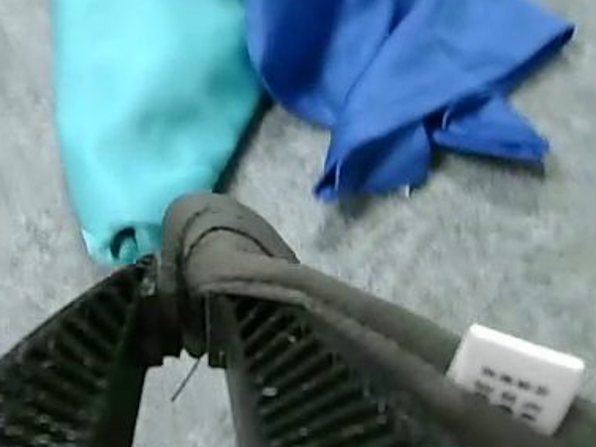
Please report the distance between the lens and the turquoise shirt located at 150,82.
Roughly 285 mm.
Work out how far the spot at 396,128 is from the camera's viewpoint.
Roughly 283 mm.
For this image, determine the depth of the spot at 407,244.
Roughly 303 mm.
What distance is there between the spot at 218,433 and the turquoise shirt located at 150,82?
Roughly 139 mm.
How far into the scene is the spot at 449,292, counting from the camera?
Roughly 293 mm.
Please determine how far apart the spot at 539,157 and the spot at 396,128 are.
Roughly 72 mm.
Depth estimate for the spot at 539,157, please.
Roughly 316 mm.
